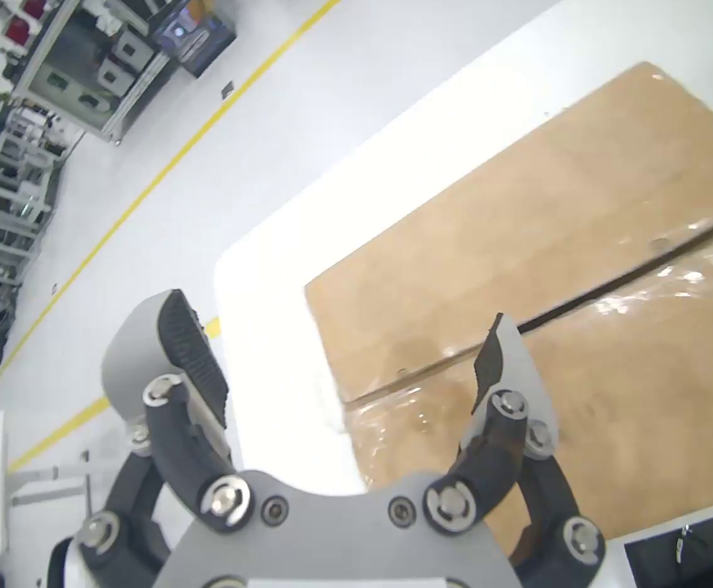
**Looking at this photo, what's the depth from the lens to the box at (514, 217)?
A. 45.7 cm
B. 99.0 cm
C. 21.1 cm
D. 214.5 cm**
C.

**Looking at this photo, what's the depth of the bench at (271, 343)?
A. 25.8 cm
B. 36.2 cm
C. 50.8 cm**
C.

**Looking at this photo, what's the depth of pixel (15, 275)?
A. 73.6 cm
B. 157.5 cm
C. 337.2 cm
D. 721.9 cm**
C.

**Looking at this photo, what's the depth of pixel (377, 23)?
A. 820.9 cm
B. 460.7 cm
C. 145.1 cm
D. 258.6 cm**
C.

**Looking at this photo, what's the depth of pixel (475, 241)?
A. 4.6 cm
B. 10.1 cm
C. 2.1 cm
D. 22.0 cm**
D.

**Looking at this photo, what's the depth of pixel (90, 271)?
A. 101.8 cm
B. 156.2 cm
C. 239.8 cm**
C.

